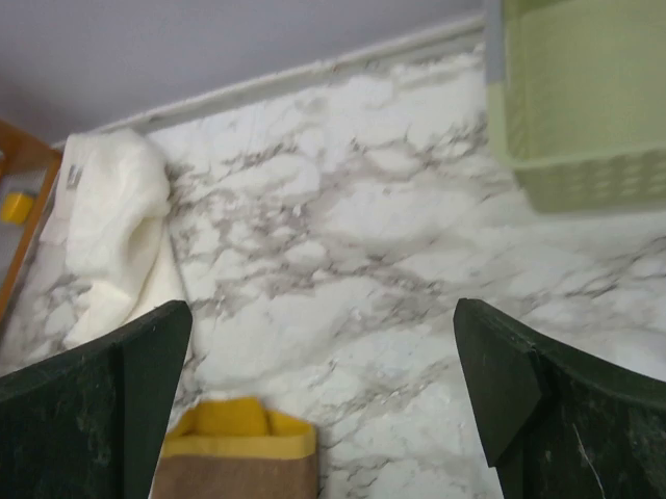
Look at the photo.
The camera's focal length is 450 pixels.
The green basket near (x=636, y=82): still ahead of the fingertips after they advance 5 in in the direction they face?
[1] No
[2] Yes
2
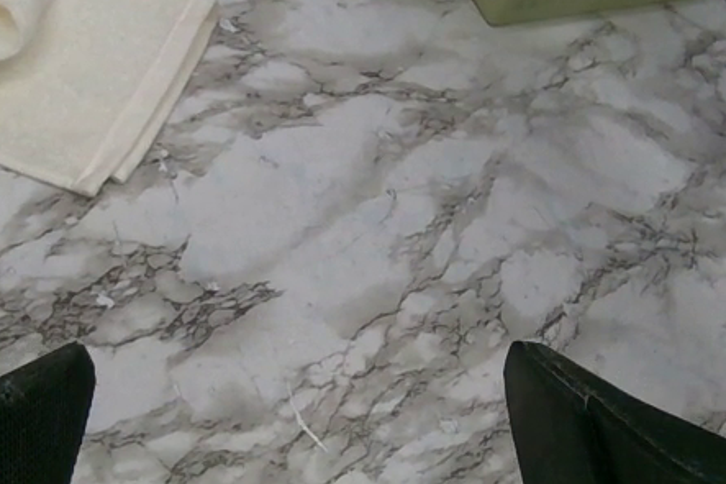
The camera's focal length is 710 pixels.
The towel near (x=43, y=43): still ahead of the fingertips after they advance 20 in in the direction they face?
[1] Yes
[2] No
2
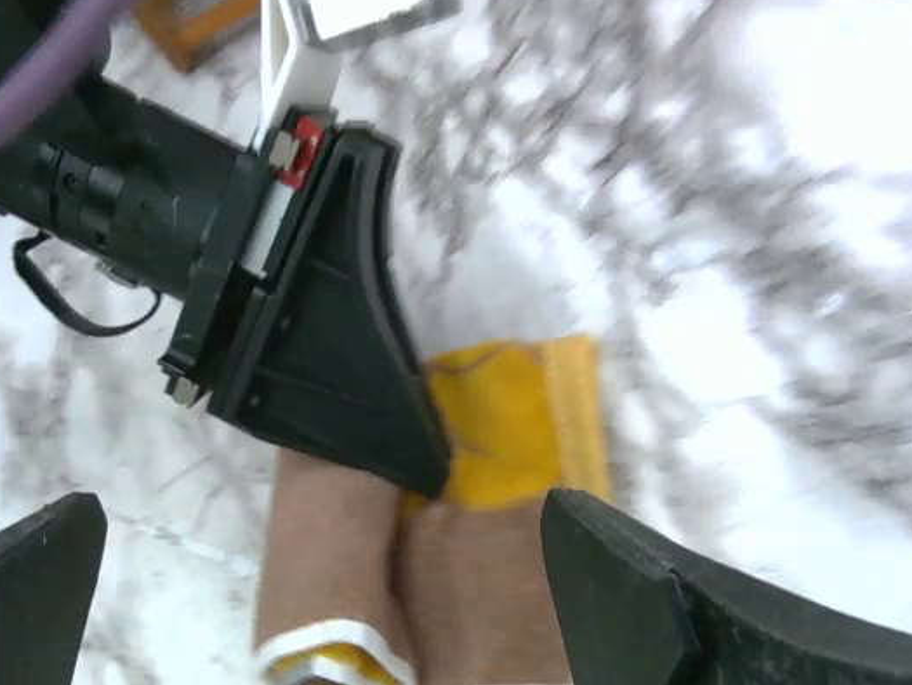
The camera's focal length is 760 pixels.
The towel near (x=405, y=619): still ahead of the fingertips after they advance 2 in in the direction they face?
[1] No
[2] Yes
1
